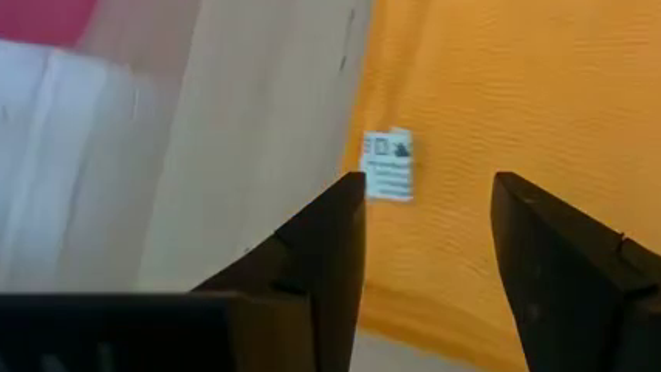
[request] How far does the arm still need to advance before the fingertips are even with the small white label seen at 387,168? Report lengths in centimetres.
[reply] 5.1
